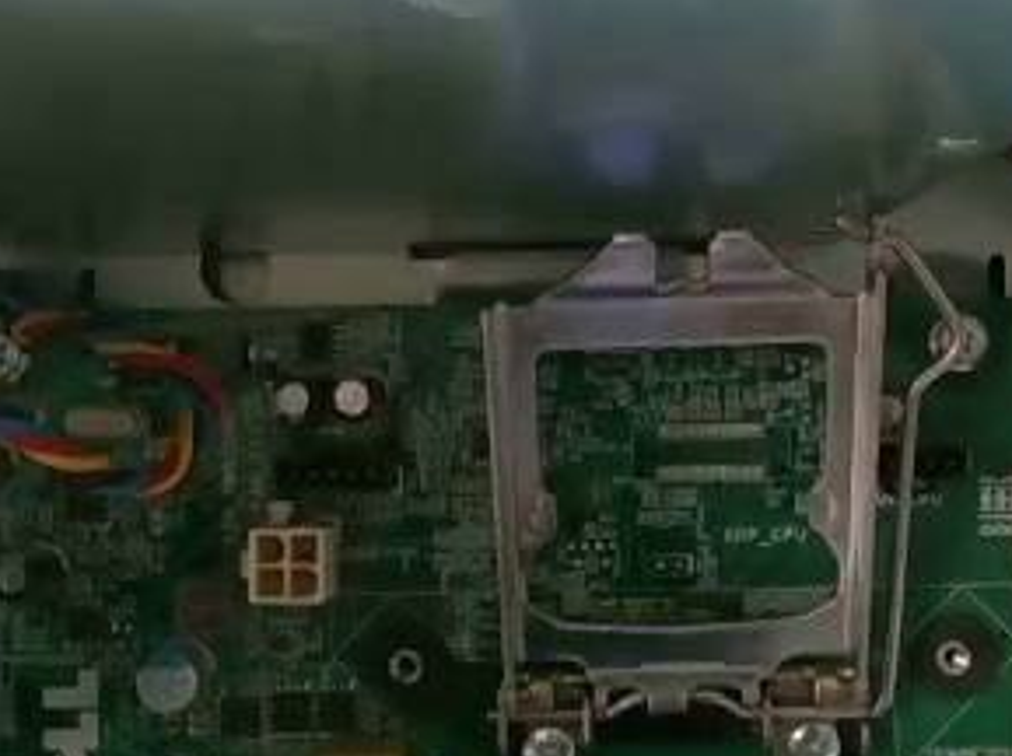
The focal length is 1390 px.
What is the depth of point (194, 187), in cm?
14.3
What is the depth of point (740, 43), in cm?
8.9
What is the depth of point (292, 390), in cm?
18.2
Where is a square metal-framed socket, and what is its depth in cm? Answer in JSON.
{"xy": [779, 670], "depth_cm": 18.7}
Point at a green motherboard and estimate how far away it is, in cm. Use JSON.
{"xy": [92, 729], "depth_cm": 19.2}
